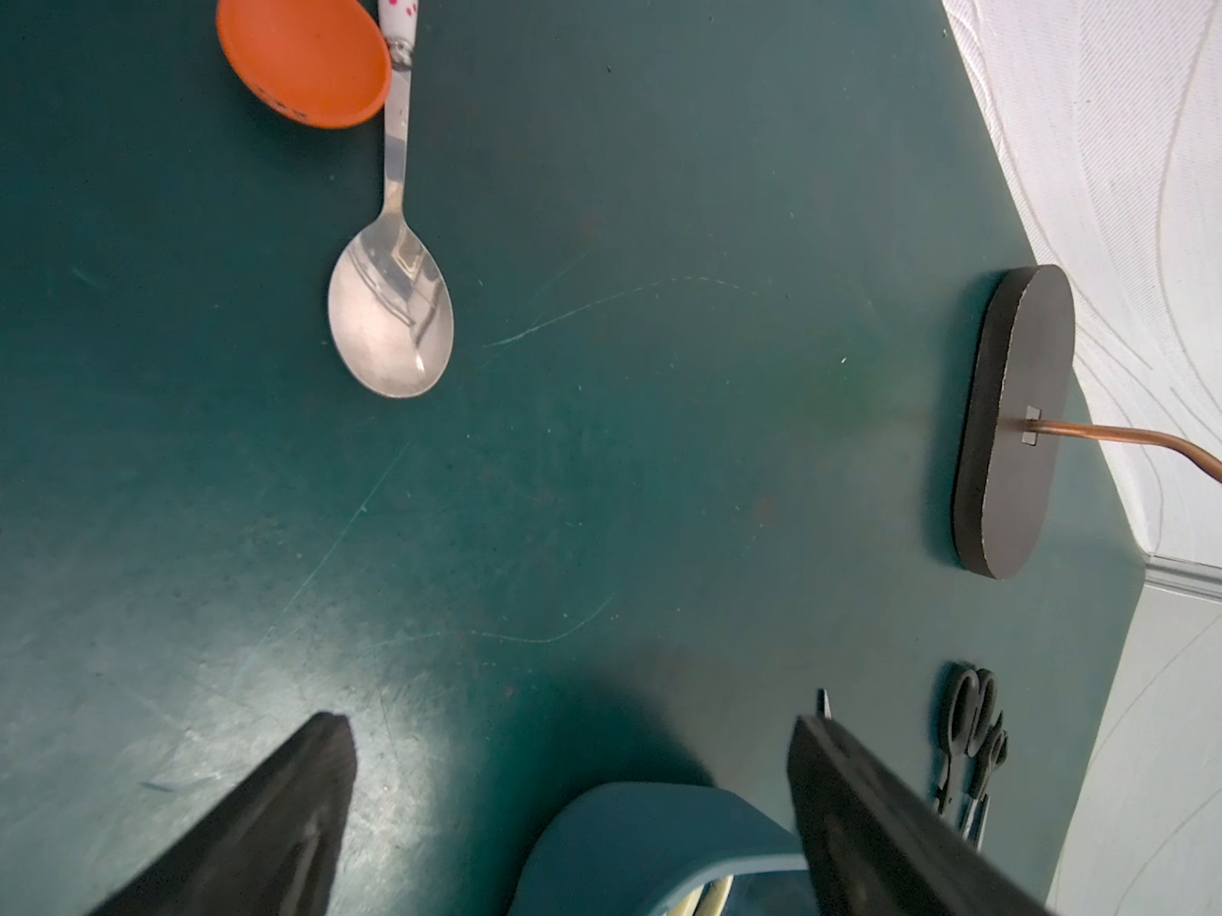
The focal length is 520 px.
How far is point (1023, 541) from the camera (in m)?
0.396
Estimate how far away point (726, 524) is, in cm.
25.5
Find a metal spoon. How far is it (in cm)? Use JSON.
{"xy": [386, 289], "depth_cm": 14.7}
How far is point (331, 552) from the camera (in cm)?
16.4
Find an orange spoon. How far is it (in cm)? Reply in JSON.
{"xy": [309, 53], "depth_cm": 13.7}
